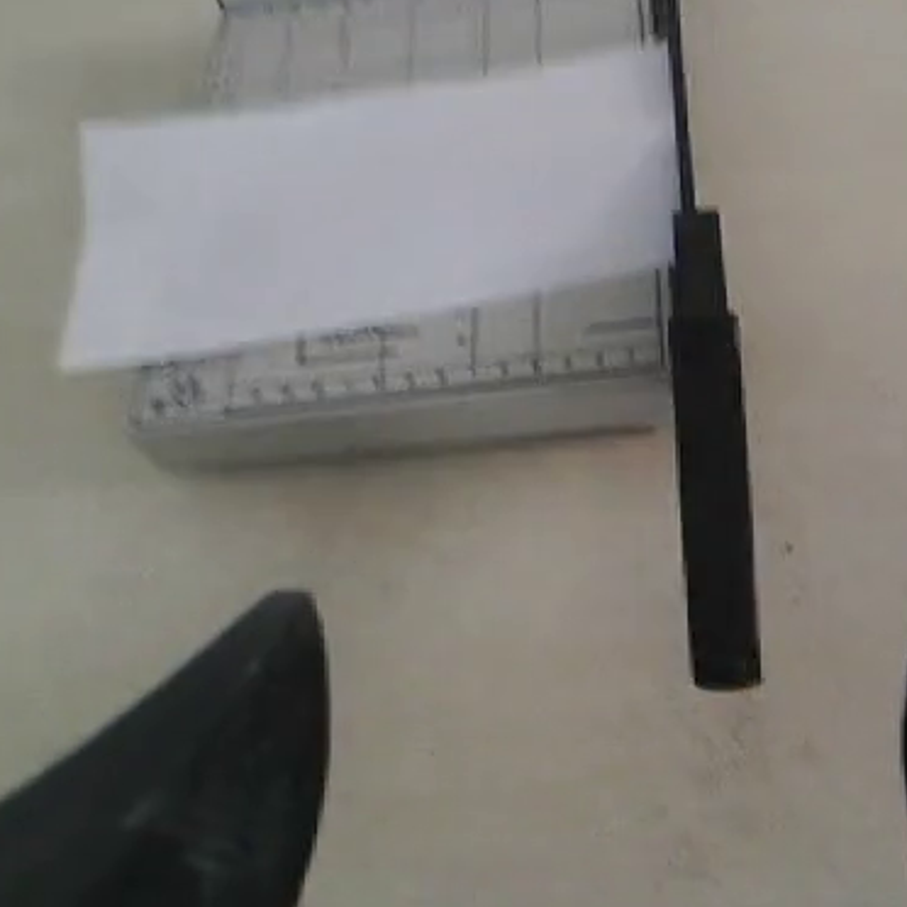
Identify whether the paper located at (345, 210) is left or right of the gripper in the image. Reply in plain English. With the gripper as reference, the paper located at (345, 210) sits to the left.
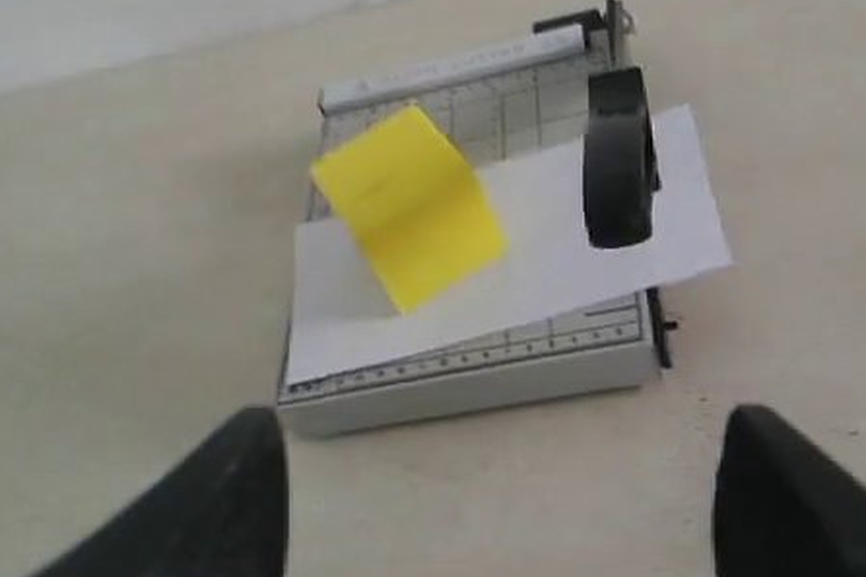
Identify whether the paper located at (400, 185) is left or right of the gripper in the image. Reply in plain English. With the gripper as reference, the paper located at (400, 185) sits to the left.
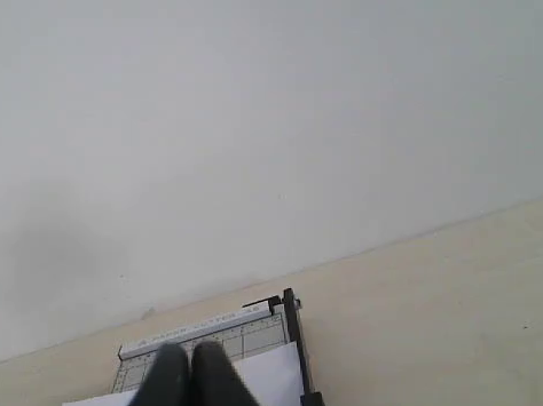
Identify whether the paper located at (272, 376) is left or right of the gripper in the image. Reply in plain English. With the gripper as reference, the paper located at (272, 376) sits to the right.
